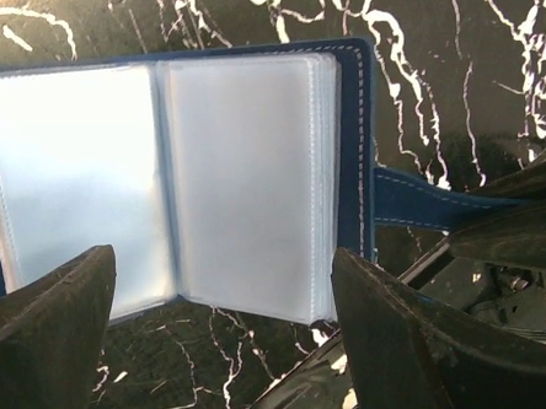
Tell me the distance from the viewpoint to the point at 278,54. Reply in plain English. The depth is 6.1 inches.
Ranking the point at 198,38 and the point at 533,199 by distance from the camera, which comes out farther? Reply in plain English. The point at 198,38 is further away.
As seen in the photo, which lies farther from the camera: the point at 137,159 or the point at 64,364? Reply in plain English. The point at 137,159 is the farther one.
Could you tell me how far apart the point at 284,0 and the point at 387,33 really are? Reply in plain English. Straight line: 2.4 inches.
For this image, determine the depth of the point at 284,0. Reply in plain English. It's about 8.1 inches away.
